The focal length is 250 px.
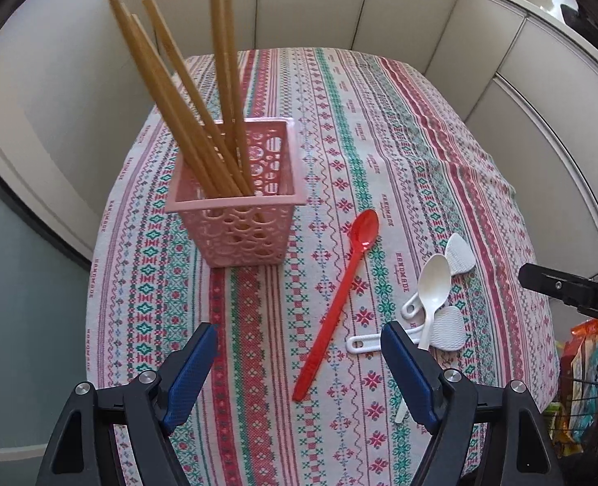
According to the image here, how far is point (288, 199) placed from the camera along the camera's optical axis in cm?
13.3

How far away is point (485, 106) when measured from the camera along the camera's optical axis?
2.132 ft

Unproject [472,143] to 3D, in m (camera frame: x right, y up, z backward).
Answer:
(0.331, 0.196, -0.373)

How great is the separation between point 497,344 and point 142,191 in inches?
17.50

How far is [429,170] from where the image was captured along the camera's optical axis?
30.6 centimetres

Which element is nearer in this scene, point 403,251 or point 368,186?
point 403,251

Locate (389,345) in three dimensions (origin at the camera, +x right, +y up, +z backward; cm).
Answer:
(3.9, -4.4, -9.8)

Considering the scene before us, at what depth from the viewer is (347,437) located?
16.2 centimetres

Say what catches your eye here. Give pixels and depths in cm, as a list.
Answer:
- red spoon (339, 297): 21.1 cm
- pink perforated basket (237, 220): 14.5 cm
- patterned tablecloth (381, 112): 36.7 cm

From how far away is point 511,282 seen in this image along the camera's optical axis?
0.817ft

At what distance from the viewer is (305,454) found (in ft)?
0.497

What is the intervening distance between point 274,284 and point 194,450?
165 millimetres

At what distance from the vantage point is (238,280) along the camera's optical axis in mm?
213

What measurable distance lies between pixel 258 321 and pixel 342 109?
335 millimetres

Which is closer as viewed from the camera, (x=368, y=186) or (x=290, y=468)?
(x=290, y=468)

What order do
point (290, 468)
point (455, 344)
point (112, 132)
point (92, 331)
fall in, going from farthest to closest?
1. point (112, 132)
2. point (455, 344)
3. point (92, 331)
4. point (290, 468)

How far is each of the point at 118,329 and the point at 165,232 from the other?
10.5 centimetres

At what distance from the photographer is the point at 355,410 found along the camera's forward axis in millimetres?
173
